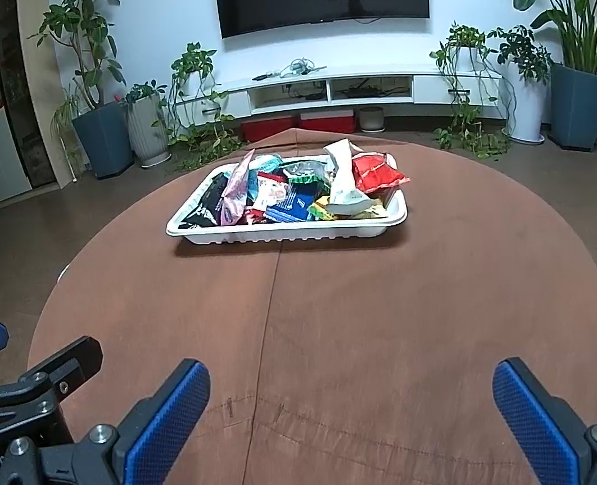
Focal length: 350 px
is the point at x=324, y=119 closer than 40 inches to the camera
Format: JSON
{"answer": false}
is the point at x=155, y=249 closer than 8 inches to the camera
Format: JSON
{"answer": false}
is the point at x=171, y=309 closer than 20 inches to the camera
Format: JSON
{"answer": true}
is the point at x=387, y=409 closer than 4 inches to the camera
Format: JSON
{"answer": false}
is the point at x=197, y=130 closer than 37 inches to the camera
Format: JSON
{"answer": false}
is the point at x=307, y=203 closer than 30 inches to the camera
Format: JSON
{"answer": true}
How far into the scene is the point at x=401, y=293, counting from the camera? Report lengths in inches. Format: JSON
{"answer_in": 10.8}
